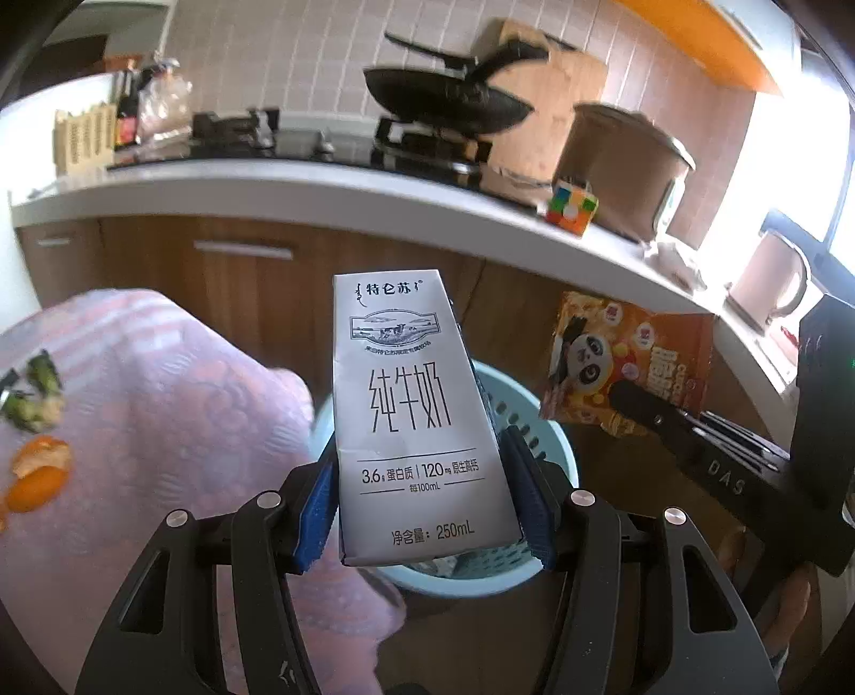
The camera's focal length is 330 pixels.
Moving the orange snack wrapper at pixel x=604, y=341 over to the wok at pixel x=464, y=105 requires a horizontal shift in the frame to the left.
The side of the image the white printed packet at pixel x=422, y=486 must move toward to reach the orange snack wrapper at pixel x=604, y=341 is the right.
the depth move for the white printed packet at pixel x=422, y=486 to reach the blue basket at pixel x=485, y=578, relative to the camera, is farther
The way the blue basket at pixel x=485, y=578 must go, vertically in the frame, to land at the orange snack wrapper at pixel x=604, y=341 is up.
For the white printed packet at pixel x=422, y=486 versus the orange snack wrapper at pixel x=604, y=341 in the camera frame, the vertical direction is down.
Vertical direction in the photo, the wok at pixel x=464, y=105 to the blue basket at pixel x=485, y=578: down.
